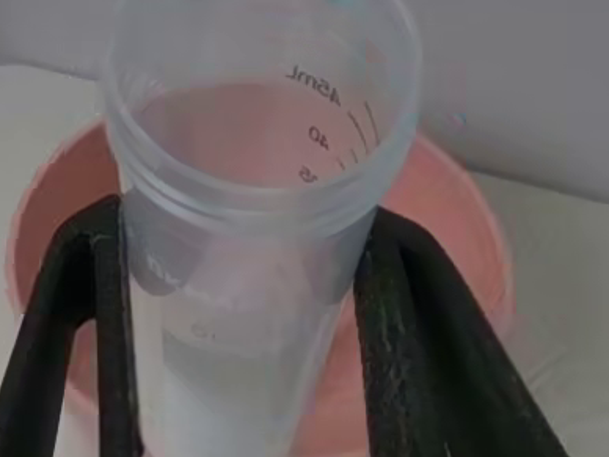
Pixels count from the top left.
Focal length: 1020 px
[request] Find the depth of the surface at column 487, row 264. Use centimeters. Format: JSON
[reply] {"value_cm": 31.3}
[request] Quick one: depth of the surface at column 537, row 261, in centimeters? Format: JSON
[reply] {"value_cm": 41.4}
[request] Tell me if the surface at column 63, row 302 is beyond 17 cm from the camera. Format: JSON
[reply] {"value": false}
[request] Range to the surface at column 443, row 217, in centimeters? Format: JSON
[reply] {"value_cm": 33.5}
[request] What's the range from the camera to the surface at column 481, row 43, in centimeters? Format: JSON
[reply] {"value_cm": 39.6}
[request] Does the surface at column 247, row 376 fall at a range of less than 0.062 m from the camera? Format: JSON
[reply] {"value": false}
